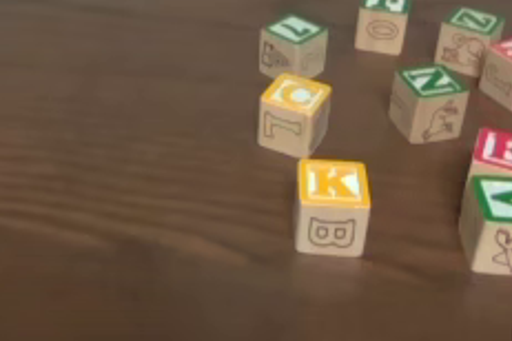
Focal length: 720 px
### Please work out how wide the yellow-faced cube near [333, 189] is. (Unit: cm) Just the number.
3

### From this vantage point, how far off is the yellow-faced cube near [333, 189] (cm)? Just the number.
31

